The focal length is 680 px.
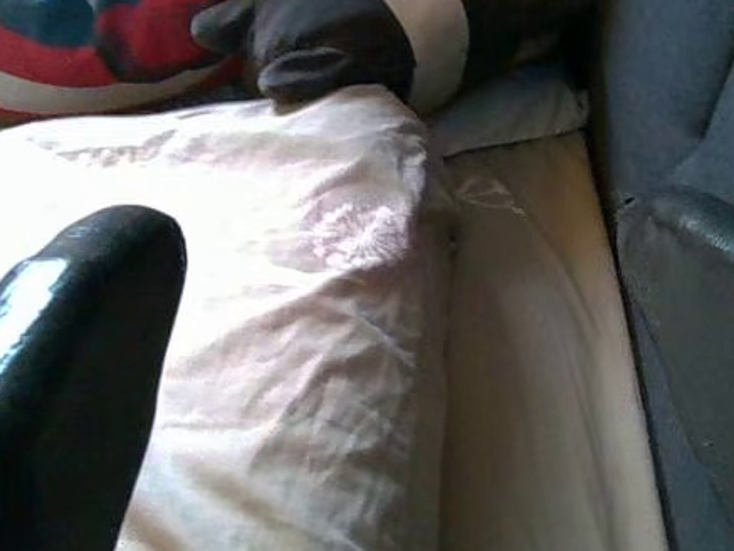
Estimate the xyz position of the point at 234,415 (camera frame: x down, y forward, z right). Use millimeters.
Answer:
(65, 318, -61)

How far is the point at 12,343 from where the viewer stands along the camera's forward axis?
0.063 meters

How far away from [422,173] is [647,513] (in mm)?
257

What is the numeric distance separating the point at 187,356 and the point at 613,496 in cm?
26.5

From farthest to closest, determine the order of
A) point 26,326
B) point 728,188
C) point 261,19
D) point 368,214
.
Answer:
1. point 261,19
2. point 368,214
3. point 728,188
4. point 26,326

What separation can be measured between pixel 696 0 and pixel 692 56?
3.0 cm

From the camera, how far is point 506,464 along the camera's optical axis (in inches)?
16.72

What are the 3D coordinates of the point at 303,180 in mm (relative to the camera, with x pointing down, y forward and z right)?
(-61, 439, -41)

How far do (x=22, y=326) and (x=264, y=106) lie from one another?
0.471 m

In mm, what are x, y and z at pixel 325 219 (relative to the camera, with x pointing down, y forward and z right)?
(-34, 411, -25)

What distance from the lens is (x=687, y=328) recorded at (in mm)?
83

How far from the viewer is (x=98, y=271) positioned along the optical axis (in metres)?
0.074

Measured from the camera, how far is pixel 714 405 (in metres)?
0.079

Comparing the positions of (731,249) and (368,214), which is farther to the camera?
(368,214)

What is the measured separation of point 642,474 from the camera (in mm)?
412

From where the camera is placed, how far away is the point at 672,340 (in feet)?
0.289

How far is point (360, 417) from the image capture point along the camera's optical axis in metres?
0.324

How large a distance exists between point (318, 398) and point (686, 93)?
0.872 ft

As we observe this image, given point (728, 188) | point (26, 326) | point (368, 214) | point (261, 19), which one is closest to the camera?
point (26, 326)

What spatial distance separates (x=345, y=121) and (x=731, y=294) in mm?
422

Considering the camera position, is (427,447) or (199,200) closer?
(427,447)

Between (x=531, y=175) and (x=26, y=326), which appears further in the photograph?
(x=531, y=175)

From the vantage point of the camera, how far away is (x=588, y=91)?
621 millimetres
